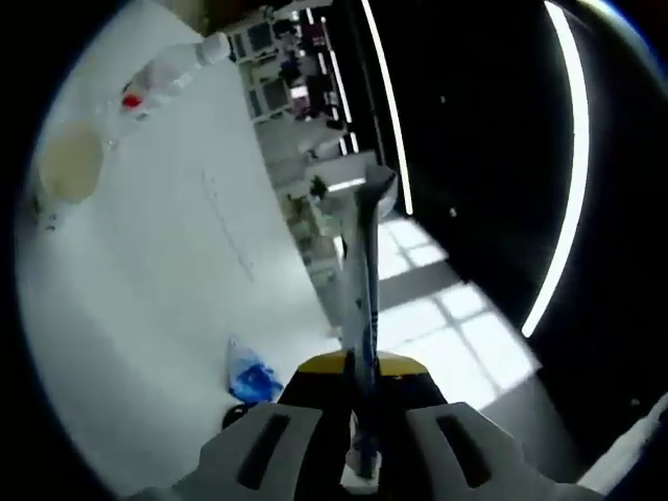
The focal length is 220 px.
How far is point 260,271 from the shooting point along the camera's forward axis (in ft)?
1.827

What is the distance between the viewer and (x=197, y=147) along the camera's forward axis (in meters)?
0.326

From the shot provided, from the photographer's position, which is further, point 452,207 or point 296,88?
point 452,207

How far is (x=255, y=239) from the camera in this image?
582 millimetres

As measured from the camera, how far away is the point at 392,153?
4.793 metres

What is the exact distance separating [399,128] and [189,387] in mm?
4237

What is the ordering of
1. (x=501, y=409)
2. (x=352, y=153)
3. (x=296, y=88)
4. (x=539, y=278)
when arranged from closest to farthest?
(x=501, y=409) < (x=539, y=278) < (x=296, y=88) < (x=352, y=153)

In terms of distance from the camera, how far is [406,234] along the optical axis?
14.260 feet

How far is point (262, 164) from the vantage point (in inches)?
33.26

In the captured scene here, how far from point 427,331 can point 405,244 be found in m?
1.908

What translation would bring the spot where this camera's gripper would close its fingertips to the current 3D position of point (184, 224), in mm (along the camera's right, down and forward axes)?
(-266, -101, 142)

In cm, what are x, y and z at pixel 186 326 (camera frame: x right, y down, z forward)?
(-22.3, 9.0, 21.6)

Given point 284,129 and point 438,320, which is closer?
point 284,129

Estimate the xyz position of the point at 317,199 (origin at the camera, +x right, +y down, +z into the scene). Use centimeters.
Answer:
(-61.4, -90.7, 340.5)

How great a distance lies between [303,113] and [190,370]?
3.378 metres

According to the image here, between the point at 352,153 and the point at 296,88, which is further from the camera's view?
the point at 352,153

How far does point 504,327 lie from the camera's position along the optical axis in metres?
2.230

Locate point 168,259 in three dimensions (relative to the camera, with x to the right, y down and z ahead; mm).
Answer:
(-249, 3, 215)

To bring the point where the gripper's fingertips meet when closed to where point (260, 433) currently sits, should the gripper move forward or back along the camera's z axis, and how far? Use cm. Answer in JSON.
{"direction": "back", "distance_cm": 8.0}

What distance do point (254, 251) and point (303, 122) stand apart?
7.115 ft

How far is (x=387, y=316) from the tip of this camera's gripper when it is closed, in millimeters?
2926

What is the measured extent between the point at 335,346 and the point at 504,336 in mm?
2133

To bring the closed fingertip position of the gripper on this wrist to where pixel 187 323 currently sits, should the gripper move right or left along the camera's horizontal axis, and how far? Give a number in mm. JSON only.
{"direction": "left", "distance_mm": 221}

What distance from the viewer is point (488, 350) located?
2088 millimetres

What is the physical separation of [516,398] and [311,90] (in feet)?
15.094

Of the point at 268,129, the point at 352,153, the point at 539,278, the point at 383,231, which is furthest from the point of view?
the point at 352,153

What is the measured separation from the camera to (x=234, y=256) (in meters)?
0.428
